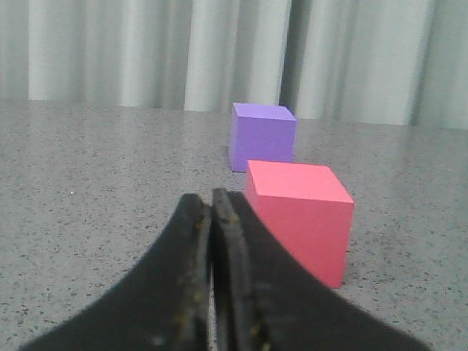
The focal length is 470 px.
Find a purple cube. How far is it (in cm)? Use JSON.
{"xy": [263, 128], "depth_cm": 47.5}
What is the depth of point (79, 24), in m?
0.71
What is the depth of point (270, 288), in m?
0.07
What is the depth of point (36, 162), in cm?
46.7
